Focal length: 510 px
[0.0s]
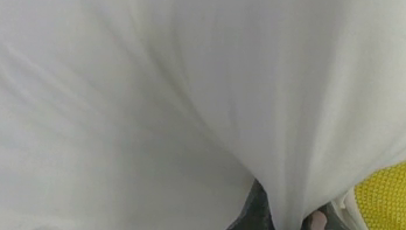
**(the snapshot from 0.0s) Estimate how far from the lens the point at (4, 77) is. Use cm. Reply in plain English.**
About 25.3 centimeters from the camera.

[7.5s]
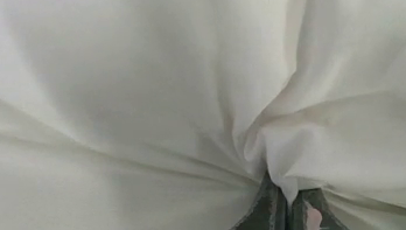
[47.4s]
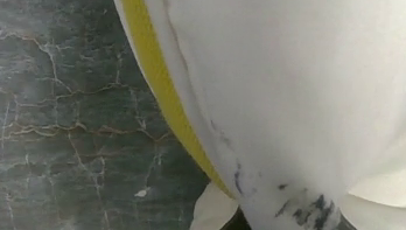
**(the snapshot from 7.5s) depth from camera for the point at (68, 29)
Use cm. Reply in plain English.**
Roughly 12.8 centimeters.

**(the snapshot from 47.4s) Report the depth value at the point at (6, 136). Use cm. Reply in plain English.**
Depth: 20.9 centimeters.

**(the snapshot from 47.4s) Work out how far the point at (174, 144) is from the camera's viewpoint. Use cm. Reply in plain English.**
Looks like 23.3 centimeters.

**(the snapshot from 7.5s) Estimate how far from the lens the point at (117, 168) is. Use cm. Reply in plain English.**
Looks like 14.8 centimeters.

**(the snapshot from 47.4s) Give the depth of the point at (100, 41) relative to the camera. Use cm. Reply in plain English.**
It's roughly 20.8 centimeters from the lens.

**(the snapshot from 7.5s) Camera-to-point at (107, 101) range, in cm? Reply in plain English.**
Maybe 13.6 centimeters.

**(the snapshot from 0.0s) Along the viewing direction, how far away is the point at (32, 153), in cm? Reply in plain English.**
25.1 centimeters, roughly.

